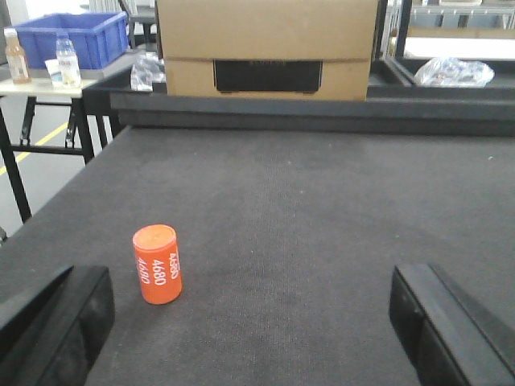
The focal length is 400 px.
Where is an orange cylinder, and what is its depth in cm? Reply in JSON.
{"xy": [154, 241], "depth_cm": 43.6}
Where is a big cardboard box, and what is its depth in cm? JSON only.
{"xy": [240, 48], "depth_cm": 87.8}
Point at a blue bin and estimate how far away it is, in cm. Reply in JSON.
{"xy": [97, 35], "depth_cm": 153.6}
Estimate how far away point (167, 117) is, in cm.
95.2
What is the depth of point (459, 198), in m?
0.671
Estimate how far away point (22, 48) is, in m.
1.483
